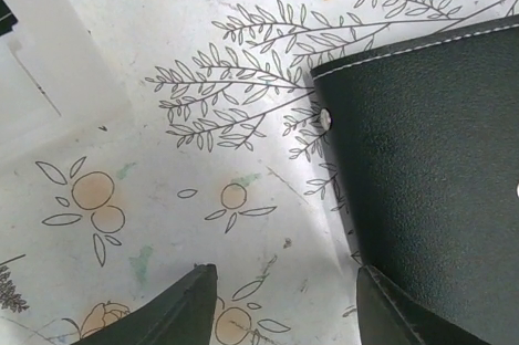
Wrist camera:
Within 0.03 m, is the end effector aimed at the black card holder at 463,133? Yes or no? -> No
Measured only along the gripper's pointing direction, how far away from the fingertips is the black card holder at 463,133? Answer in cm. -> 2.8 cm
